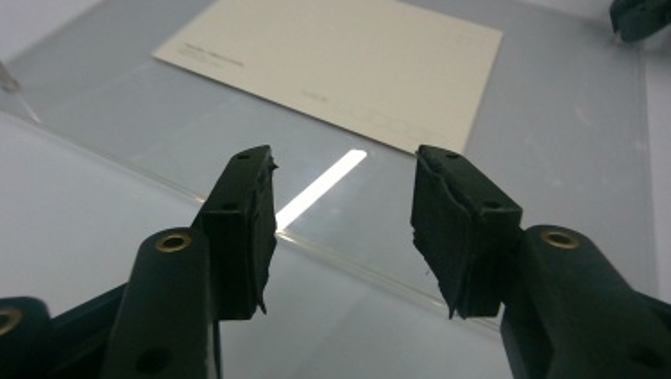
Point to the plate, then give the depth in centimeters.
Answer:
(163, 133), 19.4 centimeters

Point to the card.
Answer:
(335, 52)

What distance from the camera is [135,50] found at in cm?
23.1

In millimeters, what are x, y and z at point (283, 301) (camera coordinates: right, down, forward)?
(-20, 43, 149)

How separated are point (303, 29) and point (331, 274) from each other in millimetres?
173

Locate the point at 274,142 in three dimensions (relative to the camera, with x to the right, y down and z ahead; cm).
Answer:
(-3.1, -2.4, 19.6)

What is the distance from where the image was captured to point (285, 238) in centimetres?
16.5

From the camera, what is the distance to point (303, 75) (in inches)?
8.97

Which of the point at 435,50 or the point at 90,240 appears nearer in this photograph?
the point at 90,240

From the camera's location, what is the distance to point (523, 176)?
0.20m

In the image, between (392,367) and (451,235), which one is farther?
(392,367)

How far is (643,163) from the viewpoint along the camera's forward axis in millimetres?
210

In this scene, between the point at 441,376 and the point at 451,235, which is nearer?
the point at 451,235

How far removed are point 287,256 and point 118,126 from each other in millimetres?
115

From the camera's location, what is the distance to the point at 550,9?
300mm

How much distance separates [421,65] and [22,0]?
0.879 feet

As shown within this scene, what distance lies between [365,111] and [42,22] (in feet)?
0.71

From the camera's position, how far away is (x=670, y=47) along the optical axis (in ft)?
0.93

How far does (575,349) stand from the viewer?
5.5 centimetres
